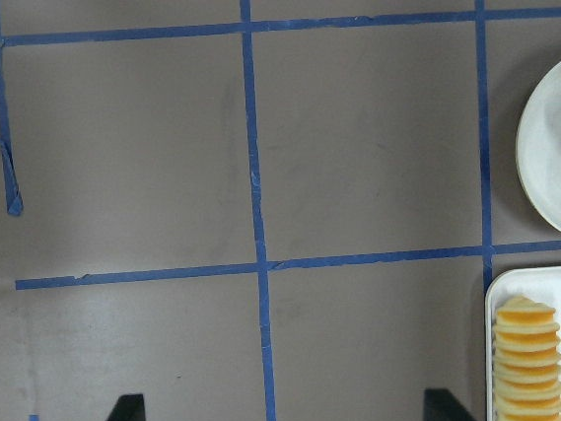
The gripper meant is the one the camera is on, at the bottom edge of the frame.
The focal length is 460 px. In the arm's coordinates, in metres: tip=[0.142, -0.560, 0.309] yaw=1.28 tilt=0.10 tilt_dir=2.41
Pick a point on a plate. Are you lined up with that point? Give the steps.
Plate: at (537, 148)
Going straight down, the gripper lands at: (247, 286)
Error right in the picture ≈ 0.301 m
Error up in the picture ≈ 0.138 m
Picture right, in the arm's axes = (cos(yaw), sin(yaw)) = (cos(1.28), sin(1.28)) = (0.287, 0.958)
Picture up, in the arm's axes = (-sin(yaw), cos(yaw)) = (-0.958, 0.287)
Move = error right · picture right + error up · picture up = 0.301 · (0.287, 0.958) + 0.138 · (-0.958, 0.287) = (-0.046, 0.328) m
Goal = tip + move = (0.142, -0.560) + (-0.046, 0.328) = (0.096, -0.232) m
Distance to move = √((-0.046)² + 0.328²) = 0.331 m
Lined up (within 0.02 m)? 0.331 ≥ 0.02, so no
